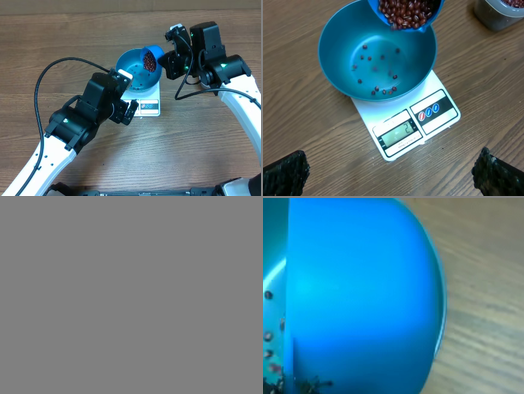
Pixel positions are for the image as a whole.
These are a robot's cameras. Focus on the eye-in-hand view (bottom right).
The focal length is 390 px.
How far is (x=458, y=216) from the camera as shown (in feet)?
1.147

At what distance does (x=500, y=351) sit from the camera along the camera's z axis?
1.051 ft

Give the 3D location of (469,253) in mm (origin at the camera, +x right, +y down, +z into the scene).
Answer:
(59, -35, 341)

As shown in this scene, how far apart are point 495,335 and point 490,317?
0.046ft

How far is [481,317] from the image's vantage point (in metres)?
0.327

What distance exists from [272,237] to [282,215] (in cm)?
2.1

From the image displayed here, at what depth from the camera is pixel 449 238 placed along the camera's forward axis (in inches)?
13.58

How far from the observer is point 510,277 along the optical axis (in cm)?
33.4

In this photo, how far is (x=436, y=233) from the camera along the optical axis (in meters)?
0.347

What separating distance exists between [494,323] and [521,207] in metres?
0.101

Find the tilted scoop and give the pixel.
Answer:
(361, 289)

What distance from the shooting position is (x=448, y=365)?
0.319 meters

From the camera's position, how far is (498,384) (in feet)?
1.033

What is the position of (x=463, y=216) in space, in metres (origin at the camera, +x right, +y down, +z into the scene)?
(0.057, -0.068, 0.349)
